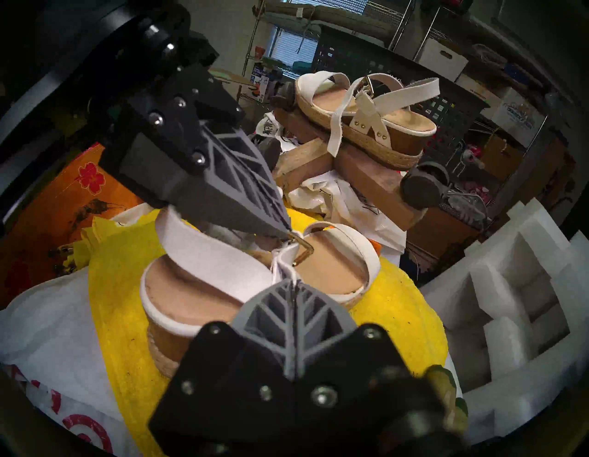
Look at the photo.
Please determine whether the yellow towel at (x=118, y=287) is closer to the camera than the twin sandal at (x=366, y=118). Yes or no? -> yes
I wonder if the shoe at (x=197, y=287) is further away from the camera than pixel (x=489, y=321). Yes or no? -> no
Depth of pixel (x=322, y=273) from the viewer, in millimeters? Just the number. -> 205
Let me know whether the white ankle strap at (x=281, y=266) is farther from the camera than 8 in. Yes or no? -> no
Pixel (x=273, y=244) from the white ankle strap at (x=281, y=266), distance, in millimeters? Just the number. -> 17
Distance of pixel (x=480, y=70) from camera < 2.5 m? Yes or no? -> yes
